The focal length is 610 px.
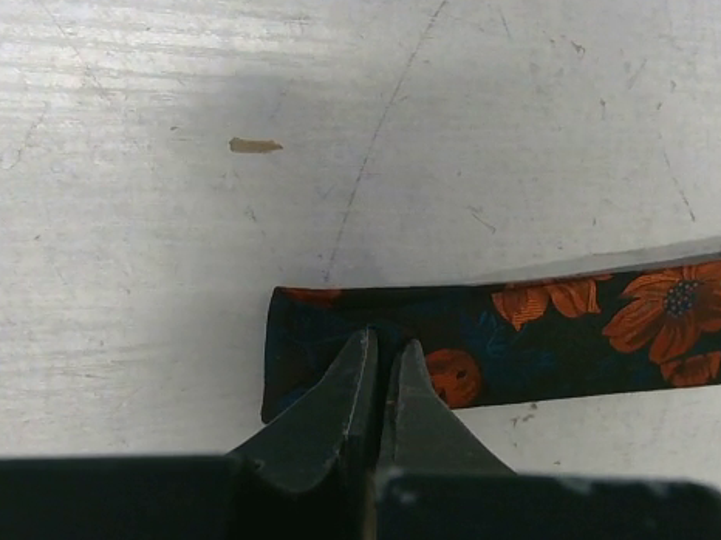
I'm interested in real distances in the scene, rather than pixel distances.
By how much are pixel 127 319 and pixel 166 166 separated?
4.0 cm

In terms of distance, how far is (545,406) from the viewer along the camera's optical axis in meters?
0.186

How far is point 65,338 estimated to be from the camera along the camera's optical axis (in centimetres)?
15.6

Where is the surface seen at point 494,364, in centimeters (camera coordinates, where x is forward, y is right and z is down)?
(17.2, 3.9, 2.7)

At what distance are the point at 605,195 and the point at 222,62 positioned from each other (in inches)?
4.36

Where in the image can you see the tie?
[656,321]

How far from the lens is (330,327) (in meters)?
0.162

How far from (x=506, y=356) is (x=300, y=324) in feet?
0.195

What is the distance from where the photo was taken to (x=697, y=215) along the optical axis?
0.591 ft

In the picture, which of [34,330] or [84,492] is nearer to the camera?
[84,492]

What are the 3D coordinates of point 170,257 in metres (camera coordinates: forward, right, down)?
(0.156, -0.047, -0.003)

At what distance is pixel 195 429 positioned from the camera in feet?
0.548

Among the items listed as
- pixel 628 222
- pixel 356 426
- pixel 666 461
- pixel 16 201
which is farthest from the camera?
pixel 666 461

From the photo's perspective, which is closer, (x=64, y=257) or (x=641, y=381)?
(x=64, y=257)

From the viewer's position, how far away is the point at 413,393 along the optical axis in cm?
10.2

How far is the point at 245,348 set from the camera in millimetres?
164

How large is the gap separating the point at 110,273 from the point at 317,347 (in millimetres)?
54

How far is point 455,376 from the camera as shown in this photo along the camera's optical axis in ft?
0.561
